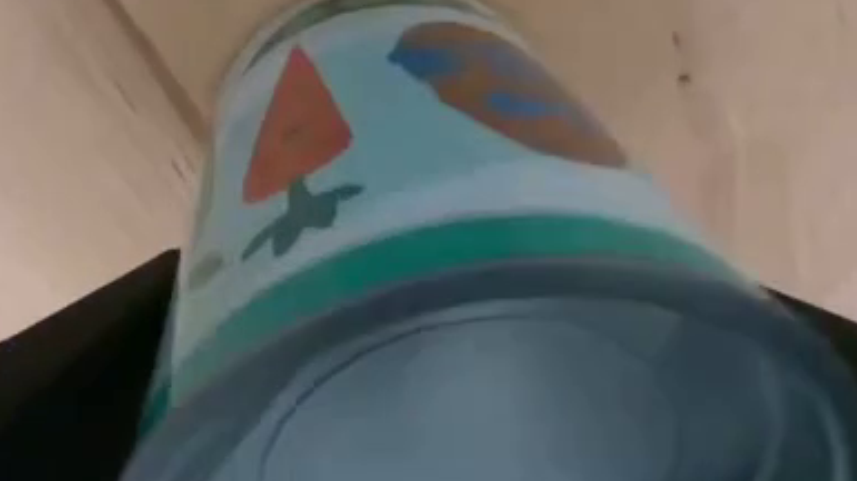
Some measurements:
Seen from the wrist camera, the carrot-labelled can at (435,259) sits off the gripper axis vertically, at 2.7 cm up.
